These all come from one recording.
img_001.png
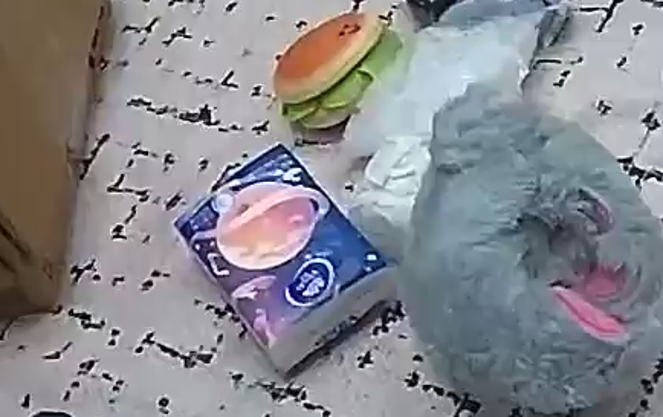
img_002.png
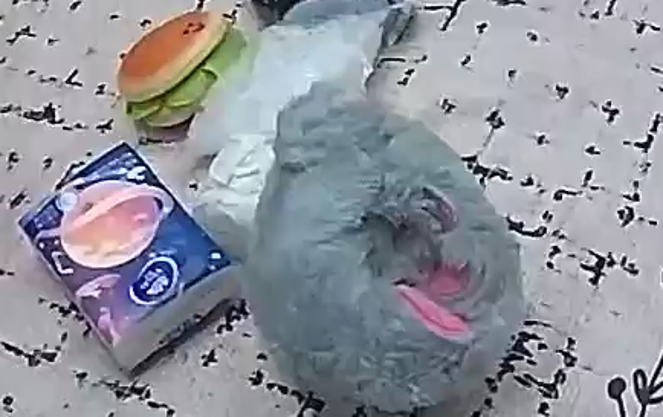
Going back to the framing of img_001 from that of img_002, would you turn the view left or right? Left
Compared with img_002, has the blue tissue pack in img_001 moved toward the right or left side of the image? Right
